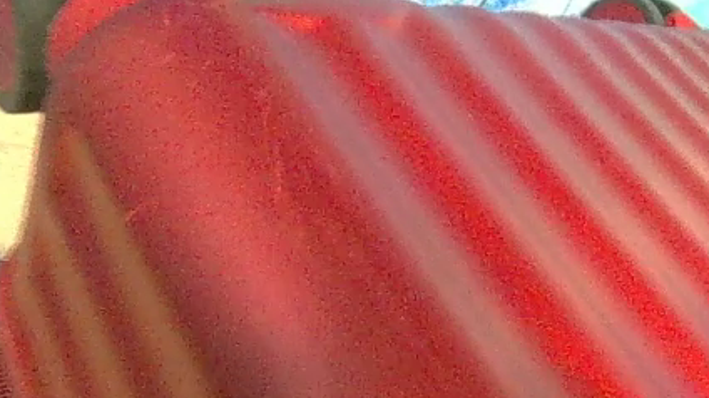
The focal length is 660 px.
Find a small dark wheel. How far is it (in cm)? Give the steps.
Position in the image: (632, 9)
Edge pixels: (593, 4), (660, 10)
Size in the image = sqrt((660 - 593)^2 + (10 - 4)^2) = 67 px
Real size: about 3.8 cm
Distance = focal length * real size / size in the image = 660 * 3.8 / 67 = 37.4 cm
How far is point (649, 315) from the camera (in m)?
0.133
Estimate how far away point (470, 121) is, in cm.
14.5
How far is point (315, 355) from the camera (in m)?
0.101
